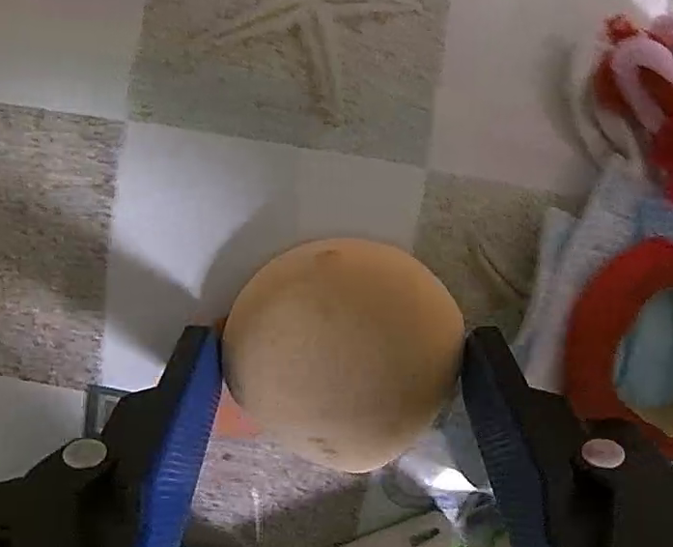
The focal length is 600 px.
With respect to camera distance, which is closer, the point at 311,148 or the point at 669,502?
the point at 669,502

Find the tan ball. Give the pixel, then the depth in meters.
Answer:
[340,358], 0.116 meters

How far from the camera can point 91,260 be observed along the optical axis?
0.394ft

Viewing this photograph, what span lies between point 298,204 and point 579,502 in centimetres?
8.2

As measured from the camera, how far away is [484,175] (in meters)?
0.134

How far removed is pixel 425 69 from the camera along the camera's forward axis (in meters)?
0.125

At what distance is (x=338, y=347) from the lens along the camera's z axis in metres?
0.116

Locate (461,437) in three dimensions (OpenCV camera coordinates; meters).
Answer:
(0.032, 0.043, 0.148)

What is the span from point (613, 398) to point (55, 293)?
124 mm

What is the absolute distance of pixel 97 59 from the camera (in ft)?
0.364

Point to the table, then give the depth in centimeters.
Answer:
(2, 203), 11.3 centimeters

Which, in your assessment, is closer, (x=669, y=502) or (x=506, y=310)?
(x=669, y=502)

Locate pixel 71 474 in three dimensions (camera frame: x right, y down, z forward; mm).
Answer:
(-37, 30, 76)

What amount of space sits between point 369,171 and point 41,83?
0.074m

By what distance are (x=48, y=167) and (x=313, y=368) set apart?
0.227 ft

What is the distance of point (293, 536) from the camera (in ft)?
0.475

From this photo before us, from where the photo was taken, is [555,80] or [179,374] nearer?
[179,374]

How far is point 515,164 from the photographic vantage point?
0.135 meters

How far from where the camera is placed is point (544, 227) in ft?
0.446
